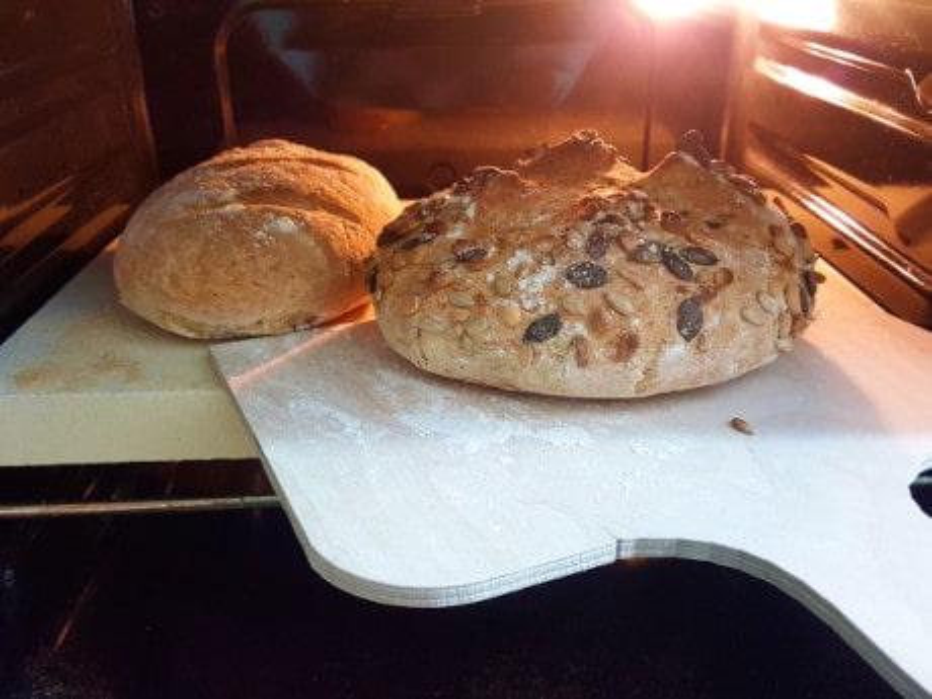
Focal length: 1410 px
### Can u tell how long the seeded bread loaf at pixel (592, 274) is
(Unit: mm)
It measures roughly 195 mm.

